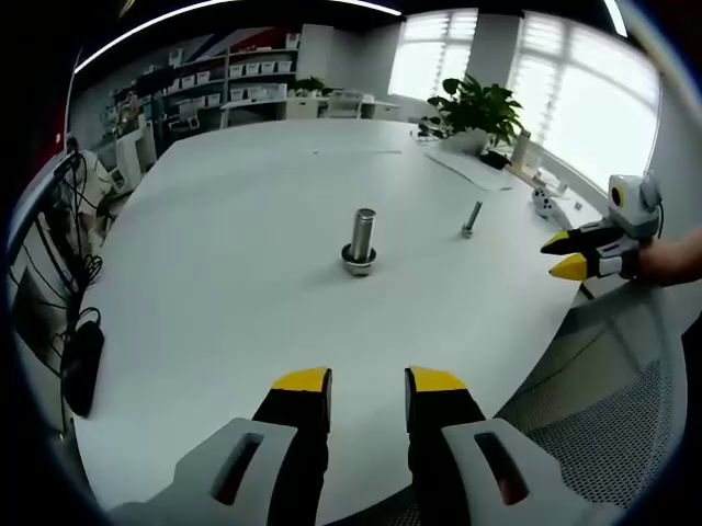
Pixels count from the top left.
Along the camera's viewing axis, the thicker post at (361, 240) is 218 mm out.
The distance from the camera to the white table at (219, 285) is 207 mm.
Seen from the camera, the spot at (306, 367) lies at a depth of 165 mm.
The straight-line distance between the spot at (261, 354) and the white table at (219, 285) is 93 mm.
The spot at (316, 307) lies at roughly 208 mm from the camera.
